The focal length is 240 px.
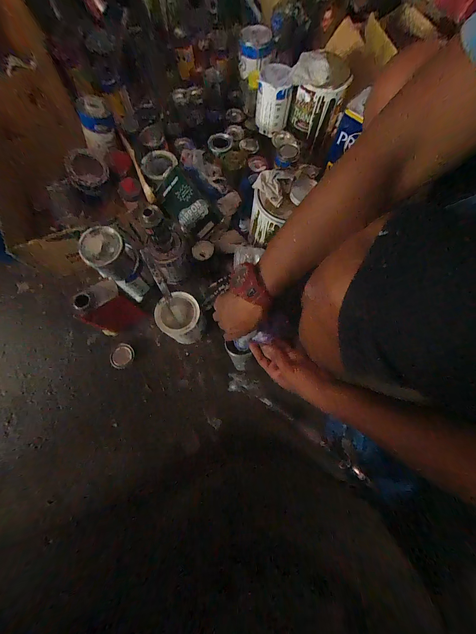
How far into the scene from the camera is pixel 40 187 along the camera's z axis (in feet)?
2.450

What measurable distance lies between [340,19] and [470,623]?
1.533 metres

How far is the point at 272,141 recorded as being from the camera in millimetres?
793

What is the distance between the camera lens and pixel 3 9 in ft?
2.135

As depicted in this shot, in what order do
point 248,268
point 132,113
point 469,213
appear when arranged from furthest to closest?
point 132,113 → point 248,268 → point 469,213

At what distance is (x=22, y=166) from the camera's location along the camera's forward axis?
703 millimetres

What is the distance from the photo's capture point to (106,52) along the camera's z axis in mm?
855

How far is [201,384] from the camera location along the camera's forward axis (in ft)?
2.124

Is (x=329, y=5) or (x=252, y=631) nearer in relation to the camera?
(x=252, y=631)

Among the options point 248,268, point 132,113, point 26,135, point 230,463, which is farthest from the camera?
point 132,113

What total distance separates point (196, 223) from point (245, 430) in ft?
1.924

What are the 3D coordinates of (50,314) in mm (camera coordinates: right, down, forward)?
(-553, -7, 697)

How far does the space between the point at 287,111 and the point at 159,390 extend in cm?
92.2

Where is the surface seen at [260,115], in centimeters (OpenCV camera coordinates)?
(7.0, -63.3, 74.1)

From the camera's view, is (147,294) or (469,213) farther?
(147,294)

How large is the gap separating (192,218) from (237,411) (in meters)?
0.550

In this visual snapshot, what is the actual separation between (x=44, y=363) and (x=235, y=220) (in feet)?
2.220

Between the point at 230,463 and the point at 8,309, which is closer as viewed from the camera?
the point at 230,463

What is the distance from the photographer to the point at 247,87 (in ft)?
2.652

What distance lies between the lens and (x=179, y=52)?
872 mm

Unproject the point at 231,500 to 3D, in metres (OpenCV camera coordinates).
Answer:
(-0.016, 0.421, 0.542)

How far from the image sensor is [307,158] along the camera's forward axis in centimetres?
83.7

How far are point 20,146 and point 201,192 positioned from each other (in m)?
0.537
